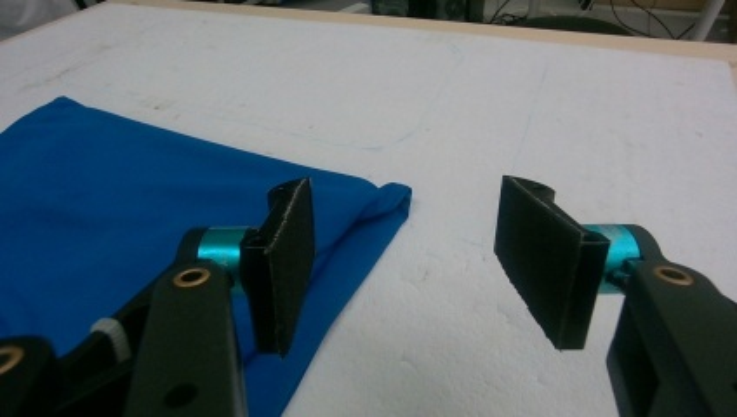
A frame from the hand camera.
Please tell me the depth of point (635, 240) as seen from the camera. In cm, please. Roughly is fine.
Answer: Looks like 8 centimetres.
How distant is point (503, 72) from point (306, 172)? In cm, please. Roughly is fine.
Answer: Around 19 centimetres, point to point.
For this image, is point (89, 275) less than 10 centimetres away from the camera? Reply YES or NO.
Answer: NO
